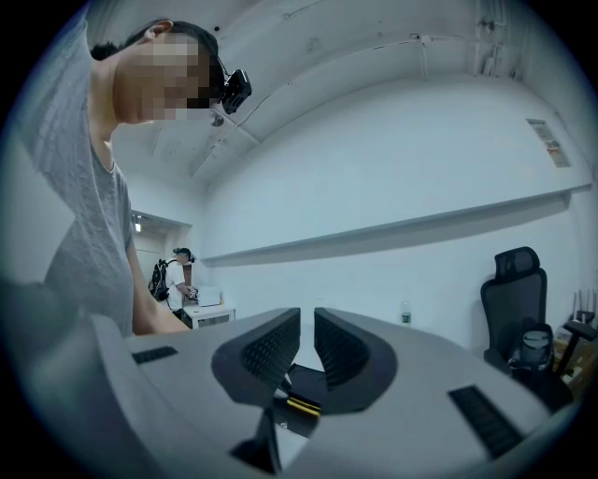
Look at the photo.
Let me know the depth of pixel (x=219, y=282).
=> 194.2 centimeters
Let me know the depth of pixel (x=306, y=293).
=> 117.9 centimeters
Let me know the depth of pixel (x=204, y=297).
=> 160.9 centimeters
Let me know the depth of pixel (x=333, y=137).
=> 116.0 centimeters
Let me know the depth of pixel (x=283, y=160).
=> 144.5 centimeters
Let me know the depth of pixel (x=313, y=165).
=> 121.9 centimeters
